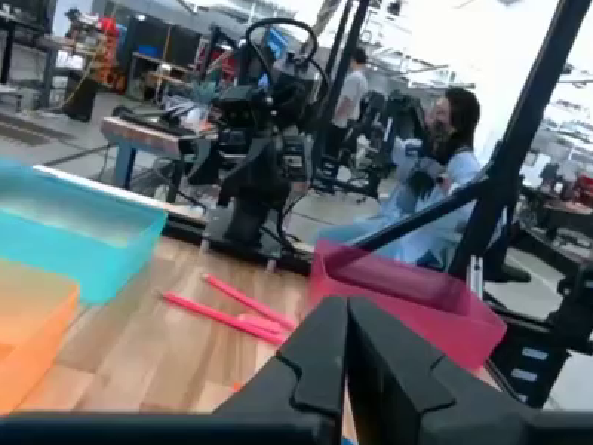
| the surface at (481, 70) observed depth | 4.09 m. |
| the surface at (28, 8) observed depth | 4.35 m. |
| the surface at (40, 149) camera distance | 3.81 m. |
| camera-nearest of the surface at (317, 270) and the surface at (242, 309) | The surface at (242, 309). |
